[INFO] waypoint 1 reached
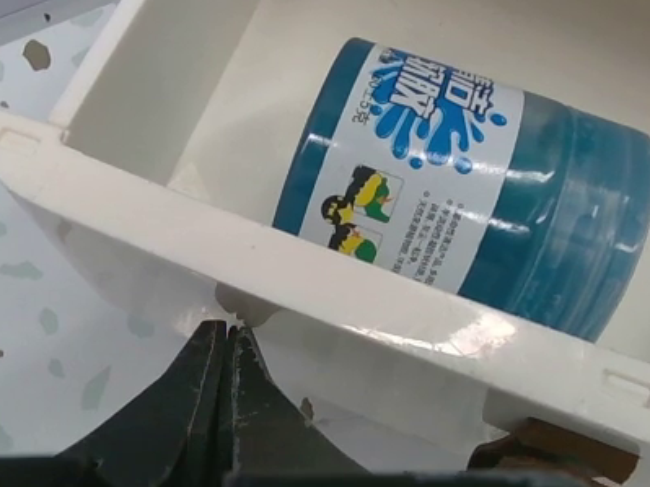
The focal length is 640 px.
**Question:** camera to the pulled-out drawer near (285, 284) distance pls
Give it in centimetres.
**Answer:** 12.4 centimetres.

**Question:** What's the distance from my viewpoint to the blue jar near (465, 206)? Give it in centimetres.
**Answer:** 15.2 centimetres.

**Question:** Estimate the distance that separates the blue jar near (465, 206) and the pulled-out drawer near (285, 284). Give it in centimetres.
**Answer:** 5.2 centimetres.

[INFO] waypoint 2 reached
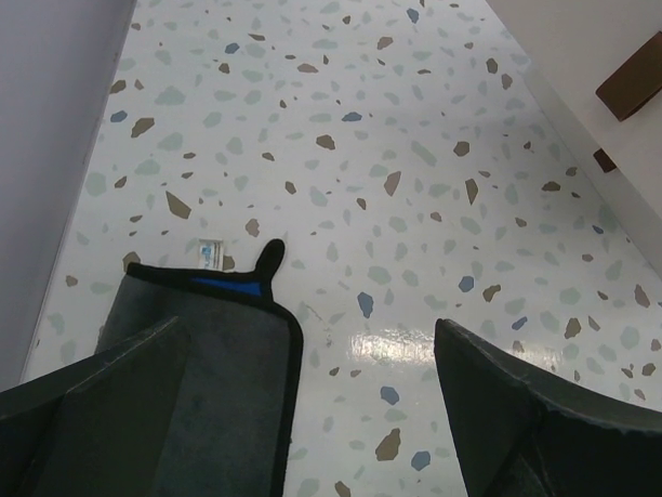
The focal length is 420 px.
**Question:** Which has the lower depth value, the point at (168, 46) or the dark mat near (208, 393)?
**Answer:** The dark mat near (208, 393).

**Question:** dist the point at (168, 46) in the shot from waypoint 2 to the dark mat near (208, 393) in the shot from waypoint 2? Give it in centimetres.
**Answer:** 34.3 centimetres.

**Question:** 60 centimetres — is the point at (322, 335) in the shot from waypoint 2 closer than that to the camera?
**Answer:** Yes.

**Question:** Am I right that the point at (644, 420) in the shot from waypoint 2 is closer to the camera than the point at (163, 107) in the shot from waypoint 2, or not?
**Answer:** Yes.

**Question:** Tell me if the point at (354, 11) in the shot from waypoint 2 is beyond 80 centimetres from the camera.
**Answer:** No.

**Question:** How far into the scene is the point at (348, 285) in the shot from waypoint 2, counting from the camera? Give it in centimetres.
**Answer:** 35.3 centimetres.

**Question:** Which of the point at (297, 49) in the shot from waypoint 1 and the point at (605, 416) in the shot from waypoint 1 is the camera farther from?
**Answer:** The point at (297, 49) in the shot from waypoint 1.

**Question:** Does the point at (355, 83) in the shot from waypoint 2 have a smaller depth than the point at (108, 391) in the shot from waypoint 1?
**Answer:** No.

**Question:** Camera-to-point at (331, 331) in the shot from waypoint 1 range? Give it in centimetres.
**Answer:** 12.7 centimetres.

